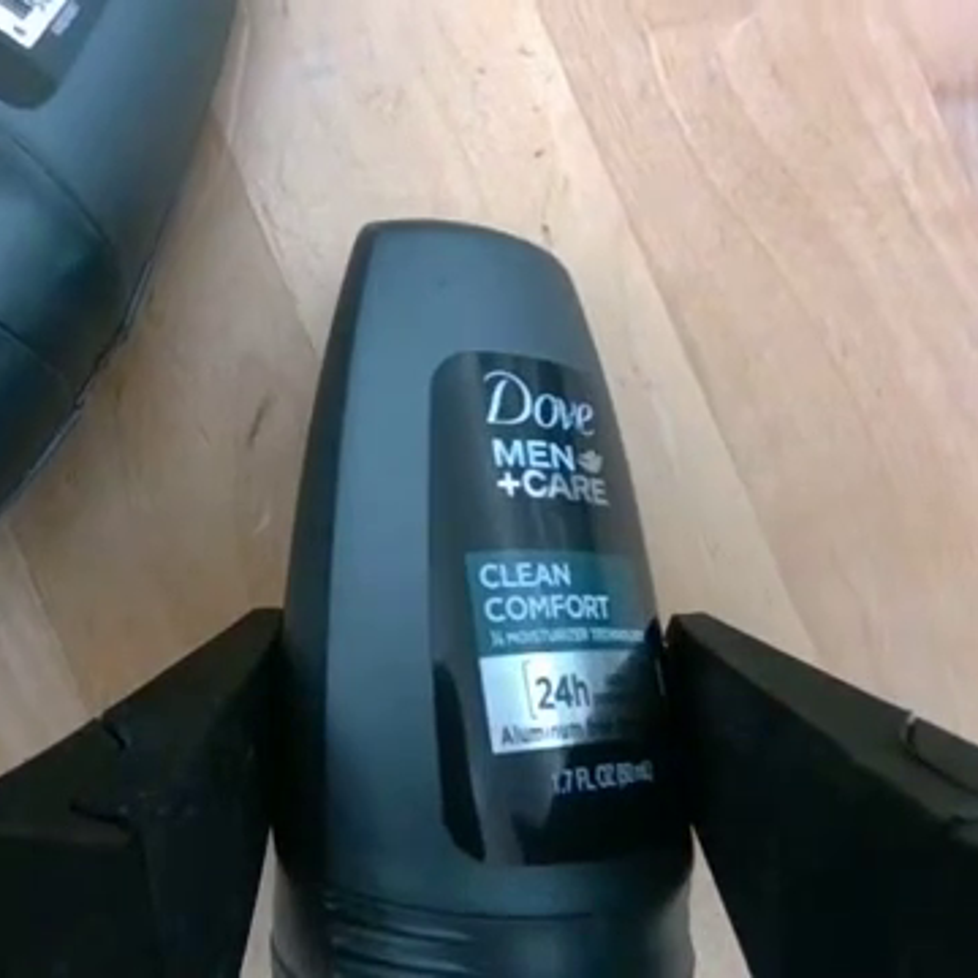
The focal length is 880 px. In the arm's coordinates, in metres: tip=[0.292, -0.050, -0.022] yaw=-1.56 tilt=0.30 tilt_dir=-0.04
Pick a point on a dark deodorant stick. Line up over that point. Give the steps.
Dark deodorant stick: at (457, 599)
Spot straight below the gripper: (467, 643)
Gap right in the picture ≈ -0.003 m
Gap up in the picture ≈ 0.010 m
Picture right, in the arm's axes = (cos(yaw), sin(yaw)) = (cos(-1.56), sin(-1.56)) = (0.011, -1.000)
Picture up, in the arm's axes = (-sin(yaw), cos(yaw)) = (1.000, 0.011)
Move = gap right × picture right + gap up × picture up = -0.003 × (0.011, -1.000) + 0.010 × (1.000, 0.011) = (0.010, 0.003) m
New position = tip + move = (0.292, -0.050) + (0.010, 0.003) = (0.302, -0.047) m
Distance to move = √(0.010² + 0.003²) = 0.010 m
Lined up before the move (within 0.02 m)? 0.010 < 0.02, so yes
